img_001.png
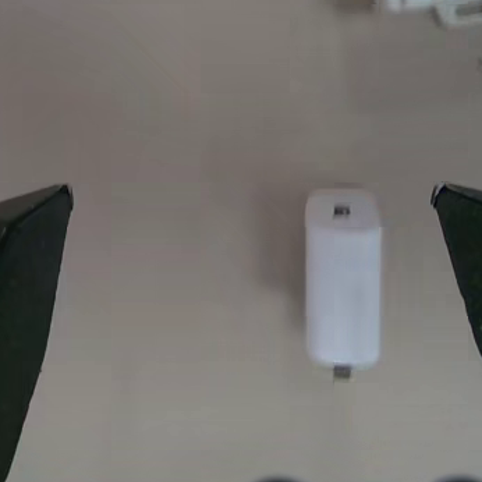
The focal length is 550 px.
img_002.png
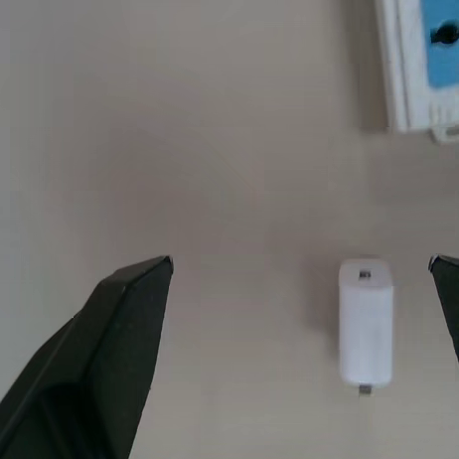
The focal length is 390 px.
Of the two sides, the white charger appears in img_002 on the right.
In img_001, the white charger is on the right.
